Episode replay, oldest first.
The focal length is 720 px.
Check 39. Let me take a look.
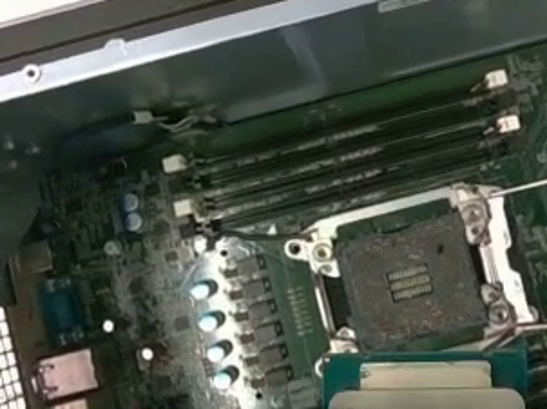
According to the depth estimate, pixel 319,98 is 331 mm from the camera.
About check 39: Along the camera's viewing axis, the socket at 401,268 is 321 mm out.
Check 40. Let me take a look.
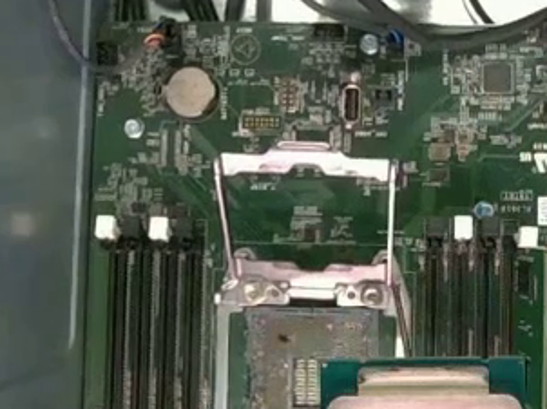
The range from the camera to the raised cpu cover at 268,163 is 243 mm.
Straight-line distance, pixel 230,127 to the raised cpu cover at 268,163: 56 mm.
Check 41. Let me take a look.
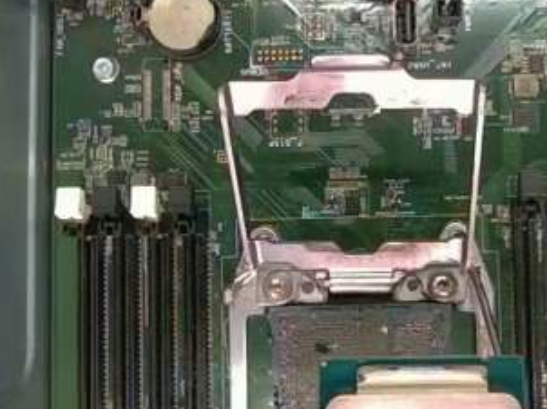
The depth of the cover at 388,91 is 203 mm.
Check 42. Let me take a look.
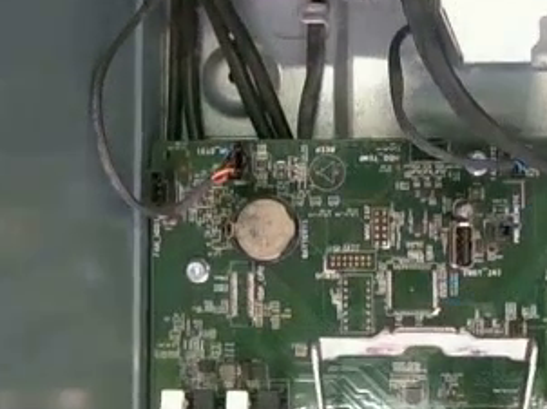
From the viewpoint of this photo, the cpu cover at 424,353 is 237 mm away.
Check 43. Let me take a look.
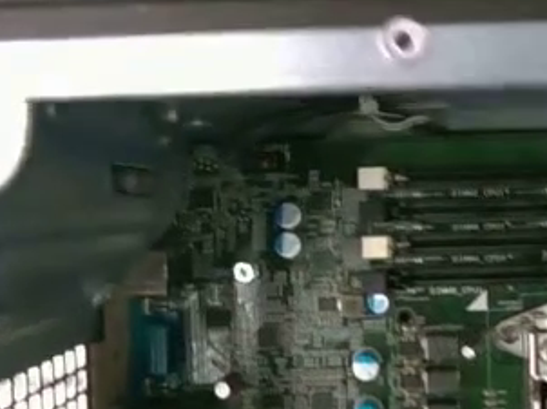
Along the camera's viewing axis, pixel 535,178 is 214 mm out.
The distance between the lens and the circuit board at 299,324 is 228 mm.
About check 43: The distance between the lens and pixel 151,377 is 227 mm.
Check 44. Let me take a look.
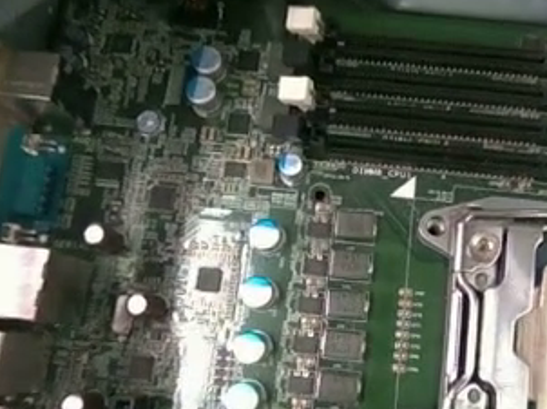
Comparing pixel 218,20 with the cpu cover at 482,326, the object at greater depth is pixel 218,20.
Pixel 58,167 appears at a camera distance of 206 mm.
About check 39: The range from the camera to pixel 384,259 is 322 mm.
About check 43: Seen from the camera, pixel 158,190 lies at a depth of 171 mm.
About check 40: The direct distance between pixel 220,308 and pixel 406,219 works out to 81 mm.
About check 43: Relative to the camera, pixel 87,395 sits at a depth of 200 mm.
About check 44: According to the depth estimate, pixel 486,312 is 180 mm from the camera.
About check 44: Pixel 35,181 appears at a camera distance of 201 mm.
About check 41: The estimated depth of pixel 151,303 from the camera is 214 mm.
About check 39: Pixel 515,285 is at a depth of 305 mm.
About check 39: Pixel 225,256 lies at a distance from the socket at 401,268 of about 80 mm.
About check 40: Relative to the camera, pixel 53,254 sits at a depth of 279 mm.
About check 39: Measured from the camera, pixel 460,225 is 316 mm away.
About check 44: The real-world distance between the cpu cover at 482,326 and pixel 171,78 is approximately 110 mm.
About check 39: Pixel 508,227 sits 315 mm from the camera.
